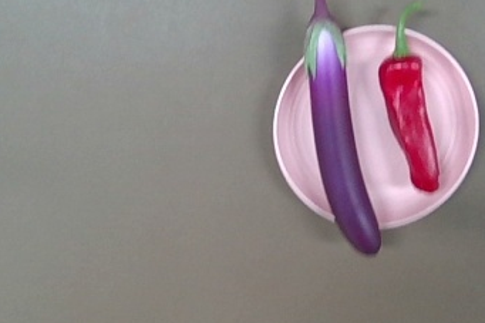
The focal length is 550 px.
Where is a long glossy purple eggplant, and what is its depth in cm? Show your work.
Pixel: (323, 46)
Edge pixels: (314, 11), (359, 249)
Size in the image = sqrt((359 - 314)^2 + (249 - 11)^2) = 242 px
True size ≈ 22.6 cm
Distance = focal length * true size / size in the image = 550 * 22.6 / 242 = 51.4 cm
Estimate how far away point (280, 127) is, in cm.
54.6
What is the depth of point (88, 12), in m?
0.556
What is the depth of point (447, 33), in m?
0.539
